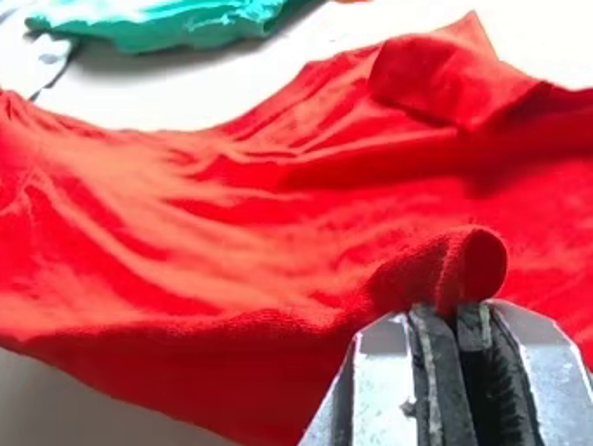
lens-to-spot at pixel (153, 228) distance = 12.4 inches
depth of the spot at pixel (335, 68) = 15.9 inches
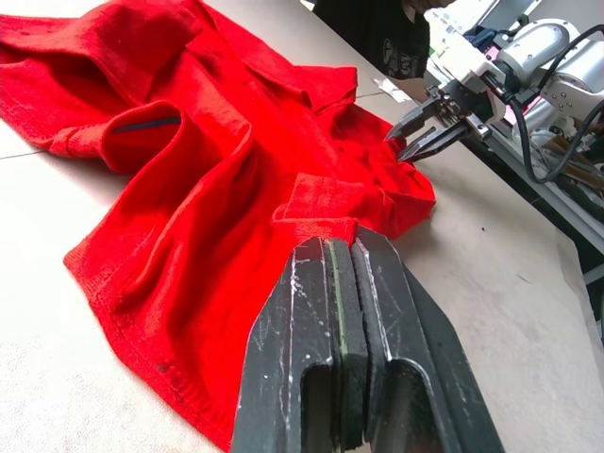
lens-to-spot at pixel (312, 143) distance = 11.3 inches
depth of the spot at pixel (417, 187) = 14.2 inches
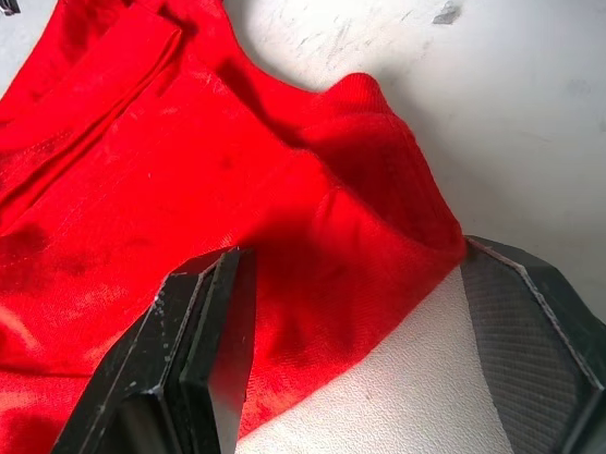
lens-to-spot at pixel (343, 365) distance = 3.7 inches
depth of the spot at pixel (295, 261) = 3.9 inches
